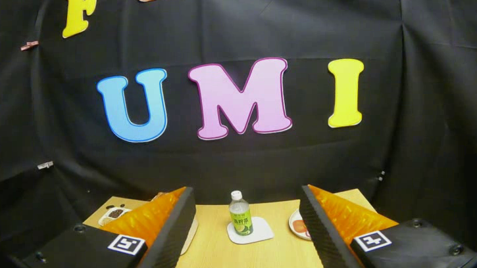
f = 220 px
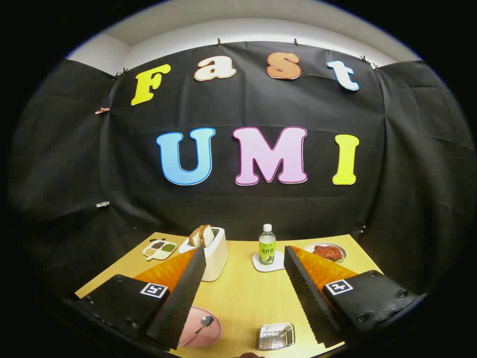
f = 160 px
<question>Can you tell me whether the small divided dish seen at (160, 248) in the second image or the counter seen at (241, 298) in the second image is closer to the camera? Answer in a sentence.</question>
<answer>That would be the counter.</answer>
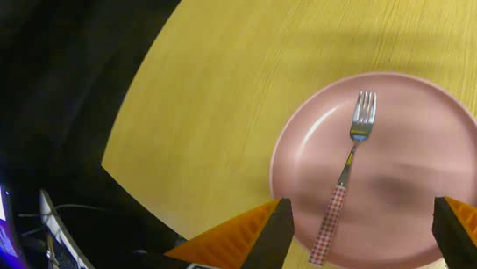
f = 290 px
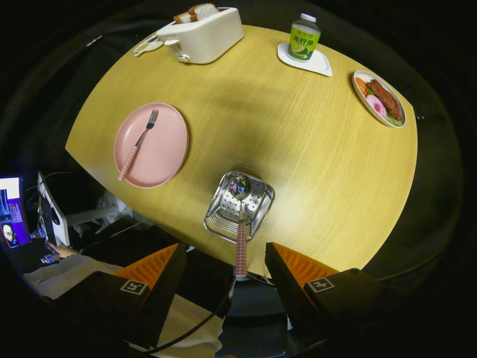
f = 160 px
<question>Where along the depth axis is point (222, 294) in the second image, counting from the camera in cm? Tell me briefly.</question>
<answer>40.0 cm.</answer>
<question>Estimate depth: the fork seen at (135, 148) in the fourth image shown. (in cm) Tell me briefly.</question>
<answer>30.7 cm or so.</answer>
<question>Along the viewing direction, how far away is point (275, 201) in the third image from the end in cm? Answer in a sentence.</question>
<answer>It's roughly 79.6 cm from the lens.</answer>
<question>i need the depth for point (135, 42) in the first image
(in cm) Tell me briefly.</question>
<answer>Depth: 71.8 cm.</answer>
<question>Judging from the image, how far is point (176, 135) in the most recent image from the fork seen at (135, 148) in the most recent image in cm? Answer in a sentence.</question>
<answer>My estimate is 10.5 cm.</answer>
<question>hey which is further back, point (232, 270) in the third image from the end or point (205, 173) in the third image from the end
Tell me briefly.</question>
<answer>Probably point (205, 173) in the third image from the end.</answer>
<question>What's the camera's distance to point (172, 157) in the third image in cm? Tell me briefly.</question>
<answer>39.5 cm.</answer>
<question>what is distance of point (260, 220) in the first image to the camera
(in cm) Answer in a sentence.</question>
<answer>The depth is 71.7 cm.</answer>
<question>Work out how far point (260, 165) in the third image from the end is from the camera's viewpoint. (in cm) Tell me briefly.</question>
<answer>77.7 cm from the camera.</answer>
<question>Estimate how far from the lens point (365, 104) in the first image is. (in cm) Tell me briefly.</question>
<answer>Close to 77.4 cm.</answer>
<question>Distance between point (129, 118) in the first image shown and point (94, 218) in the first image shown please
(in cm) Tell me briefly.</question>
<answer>57.0 cm</answer>
